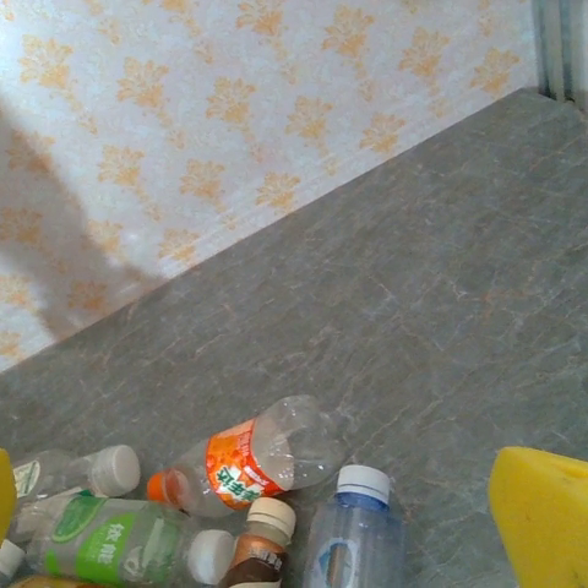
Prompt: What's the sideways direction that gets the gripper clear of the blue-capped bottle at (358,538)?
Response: Left

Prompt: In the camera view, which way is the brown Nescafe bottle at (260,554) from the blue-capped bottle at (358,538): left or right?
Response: Left

